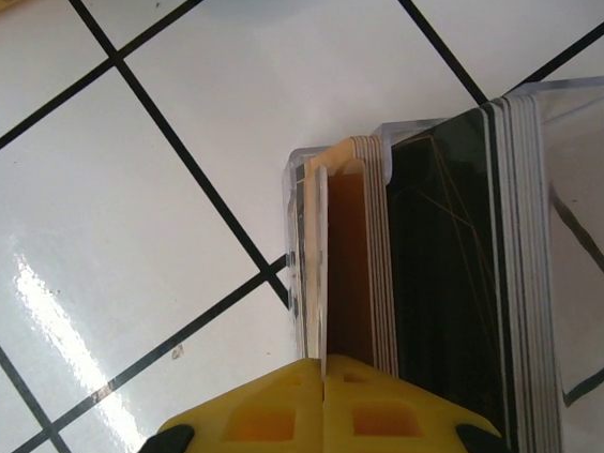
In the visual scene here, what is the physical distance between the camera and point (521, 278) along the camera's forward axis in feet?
0.25

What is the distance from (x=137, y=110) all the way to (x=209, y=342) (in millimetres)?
90

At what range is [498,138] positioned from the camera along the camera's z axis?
0.08 meters

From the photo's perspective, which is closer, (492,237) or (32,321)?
(492,237)

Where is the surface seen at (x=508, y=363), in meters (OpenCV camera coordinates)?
(0.037, 0.025, 0.074)

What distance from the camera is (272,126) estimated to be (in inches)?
6.14

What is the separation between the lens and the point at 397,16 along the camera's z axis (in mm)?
154

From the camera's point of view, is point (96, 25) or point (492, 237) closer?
point (492, 237)

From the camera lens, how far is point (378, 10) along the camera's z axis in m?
0.15

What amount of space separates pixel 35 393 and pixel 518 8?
228 mm

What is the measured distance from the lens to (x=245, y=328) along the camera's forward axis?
0.15 metres

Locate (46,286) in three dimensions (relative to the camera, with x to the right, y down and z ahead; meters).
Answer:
(-0.095, 0.022, 0.159)

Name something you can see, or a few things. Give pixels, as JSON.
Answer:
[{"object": "tan credit card", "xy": [316, 274]}]

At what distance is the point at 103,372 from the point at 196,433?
0.374 ft

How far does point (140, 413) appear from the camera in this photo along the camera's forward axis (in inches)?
6.13

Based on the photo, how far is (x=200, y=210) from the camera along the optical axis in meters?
0.16
